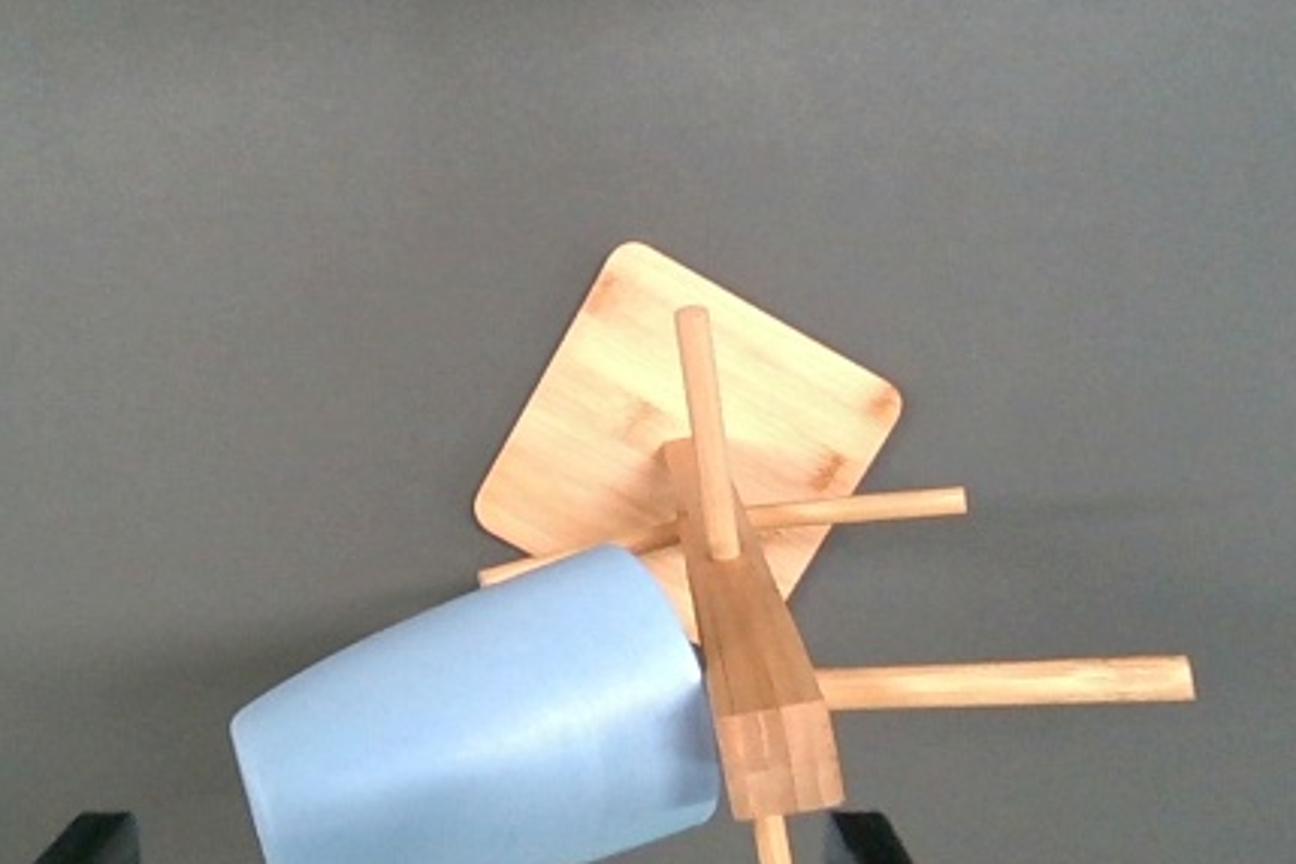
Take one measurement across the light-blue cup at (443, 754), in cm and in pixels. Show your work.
Actual span ≈ 10.8 cm
Edge pixels: (254, 818), (699, 670)
Apparent span = sqrt((699 - 254)^2 + (818 - 670)^2) = 469 px
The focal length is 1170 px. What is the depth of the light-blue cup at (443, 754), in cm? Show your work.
Depth = focal length * actual span / apparent span = 1170 * 10.8 / 469 = 26.9 cm
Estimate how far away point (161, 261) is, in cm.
59.3
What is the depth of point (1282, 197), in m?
0.556
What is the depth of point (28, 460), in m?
0.613
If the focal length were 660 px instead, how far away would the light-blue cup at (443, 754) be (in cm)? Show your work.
Depth = focal length * actual span / apparent span = 660 * 10.8 / 469 = 15.2 cm
